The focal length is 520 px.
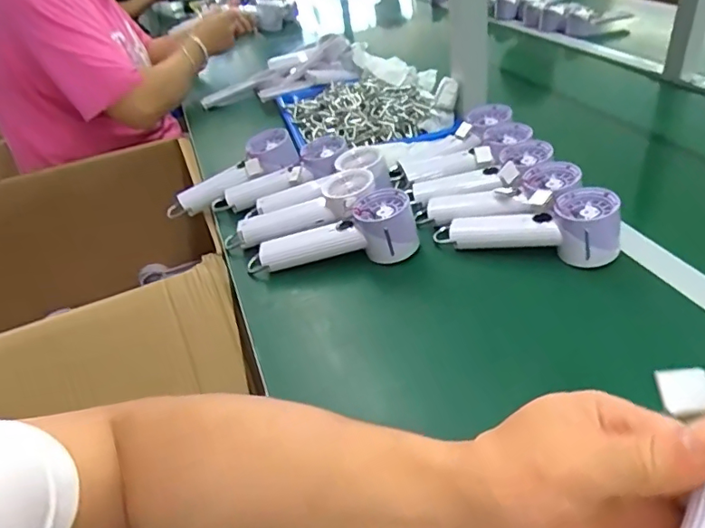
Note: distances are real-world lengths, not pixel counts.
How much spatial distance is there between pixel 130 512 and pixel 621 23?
1364mm

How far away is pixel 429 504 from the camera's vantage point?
237mm

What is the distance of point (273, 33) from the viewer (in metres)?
1.33

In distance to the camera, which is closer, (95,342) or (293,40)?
(95,342)

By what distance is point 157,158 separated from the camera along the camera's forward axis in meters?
1.00

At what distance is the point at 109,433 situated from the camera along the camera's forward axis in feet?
1.16

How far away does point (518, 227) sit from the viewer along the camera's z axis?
1.823 feet

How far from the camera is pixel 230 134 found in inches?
43.73

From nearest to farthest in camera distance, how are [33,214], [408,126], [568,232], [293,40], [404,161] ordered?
1. [568,232]
2. [404,161]
3. [408,126]
4. [33,214]
5. [293,40]

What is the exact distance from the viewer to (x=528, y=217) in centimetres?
55.4

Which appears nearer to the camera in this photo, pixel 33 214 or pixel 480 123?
pixel 480 123

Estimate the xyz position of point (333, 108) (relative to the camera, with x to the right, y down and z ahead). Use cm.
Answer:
(-3.0, -25.8, 87.0)

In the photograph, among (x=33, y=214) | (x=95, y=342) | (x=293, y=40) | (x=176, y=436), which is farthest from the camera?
(x=293, y=40)

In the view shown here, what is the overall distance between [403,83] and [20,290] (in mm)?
828

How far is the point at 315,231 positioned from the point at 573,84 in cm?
106.8

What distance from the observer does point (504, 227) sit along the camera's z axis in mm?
564

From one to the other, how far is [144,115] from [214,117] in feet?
0.46

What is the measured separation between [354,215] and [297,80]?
632mm

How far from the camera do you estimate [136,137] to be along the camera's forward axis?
3.649ft

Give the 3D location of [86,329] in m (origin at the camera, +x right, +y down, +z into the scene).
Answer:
(-0.308, 0.076, 0.637)

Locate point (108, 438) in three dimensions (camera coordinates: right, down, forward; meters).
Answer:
(-0.157, 0.113, 0.352)

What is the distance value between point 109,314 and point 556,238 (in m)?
0.52

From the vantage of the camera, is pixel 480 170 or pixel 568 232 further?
pixel 480 170
